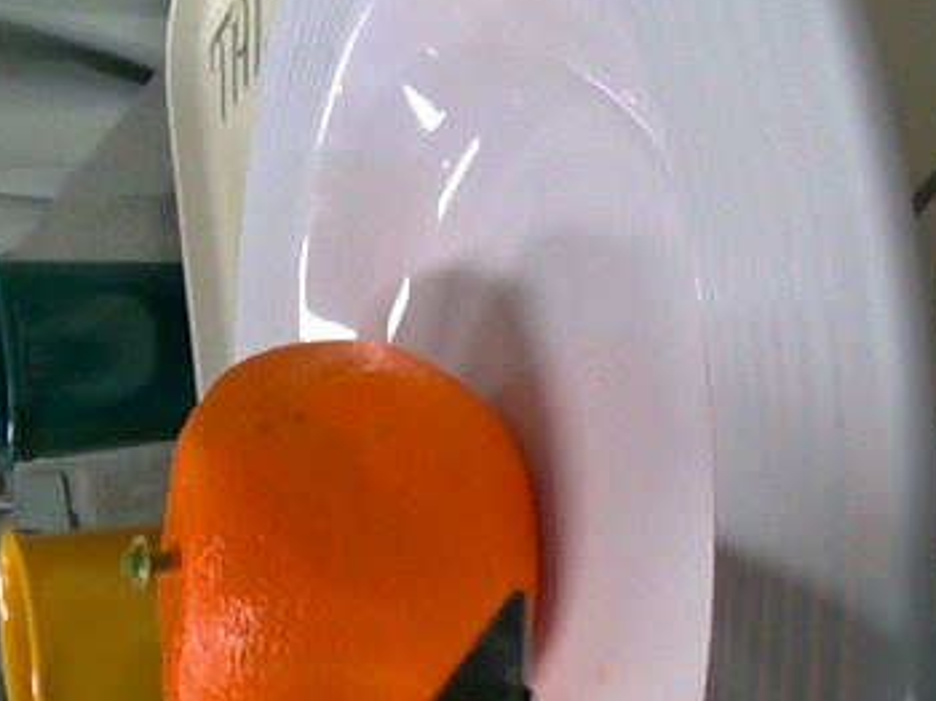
From the wrist camera view, how far is the orange at [351, 531] from the fingertips? A rough figure will do.
Answer:
3 in
How distant is the yellow mug at [78, 630] from the gripper fingertips? A rough figure will do.
Answer:
12 in
What's the fingertip-to-target distance if the target is the plate at [578, 156]? A rough figure will do.
Answer:
3 in
